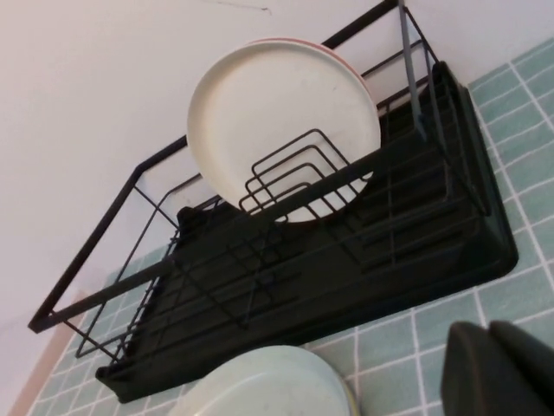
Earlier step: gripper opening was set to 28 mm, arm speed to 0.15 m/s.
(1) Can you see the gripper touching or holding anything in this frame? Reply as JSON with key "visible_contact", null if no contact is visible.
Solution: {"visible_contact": null}
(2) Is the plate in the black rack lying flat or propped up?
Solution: Propped up
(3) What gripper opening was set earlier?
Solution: 28 mm
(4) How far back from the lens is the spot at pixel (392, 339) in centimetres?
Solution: 37
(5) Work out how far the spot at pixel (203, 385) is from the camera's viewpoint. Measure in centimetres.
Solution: 45
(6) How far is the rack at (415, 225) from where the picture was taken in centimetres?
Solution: 42
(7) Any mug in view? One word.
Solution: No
